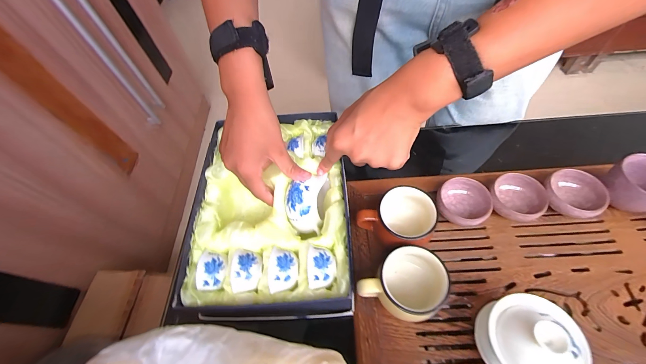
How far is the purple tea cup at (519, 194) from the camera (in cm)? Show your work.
Edge pixels: (491, 196), (548, 196)
Physical size ~ 7.5 cm
Size in the image = 548 - 491 = 57 px
Focal length ~ 270 px
Distance = focal length * physical size / size in the image = 270 * 7.5 / 57 = 35.5 cm
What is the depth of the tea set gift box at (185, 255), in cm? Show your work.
Edge pixels: (279, 115), (279, 320)
Physical size ~ 26.9 cm
Size in the image = 320 - 115 = 205 px
Distance = focal length * physical size / size in the image = 270 * 26.9 / 205 = 35.4 cm
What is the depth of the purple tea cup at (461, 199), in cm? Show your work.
Edge pixels: (436, 202), (492, 202)
Physical size ~ 7.5 cm
Size in the image = 492 - 436 = 56 px
Distance = focal length * physical size / size in the image = 270 * 7.5 / 56 = 36.2 cm
